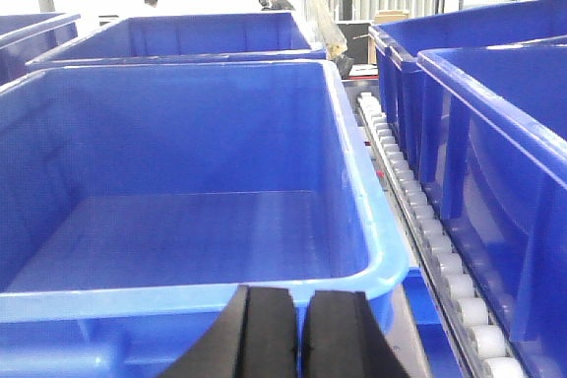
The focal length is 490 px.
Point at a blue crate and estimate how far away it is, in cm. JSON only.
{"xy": [272, 34], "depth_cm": 99.7}
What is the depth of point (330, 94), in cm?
41.6
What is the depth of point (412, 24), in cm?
89.0
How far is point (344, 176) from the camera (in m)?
0.294
